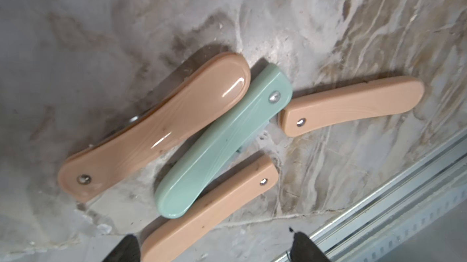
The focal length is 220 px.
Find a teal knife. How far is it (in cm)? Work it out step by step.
Location: (266, 98)
Endpoints: (158, 210), (285, 76)
Span in the image = √((285 - 158)² + (210 - 76)²) = 185 px
Real span ≈ 9.3 cm
Depth = focal length × real span / span in the image = 220 × 9.3 / 185 = 11.1 cm
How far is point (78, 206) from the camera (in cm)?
11.7
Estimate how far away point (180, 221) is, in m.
0.13
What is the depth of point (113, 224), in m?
0.13
